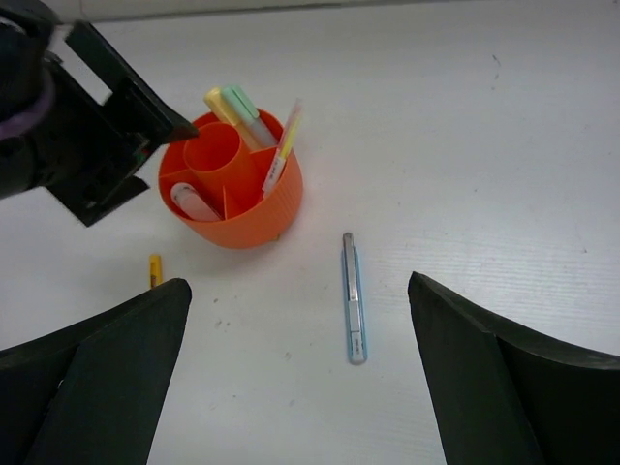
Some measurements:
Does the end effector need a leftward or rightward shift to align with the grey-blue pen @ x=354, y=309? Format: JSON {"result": "right"}
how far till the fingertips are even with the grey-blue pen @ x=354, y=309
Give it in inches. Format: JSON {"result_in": 4.6}
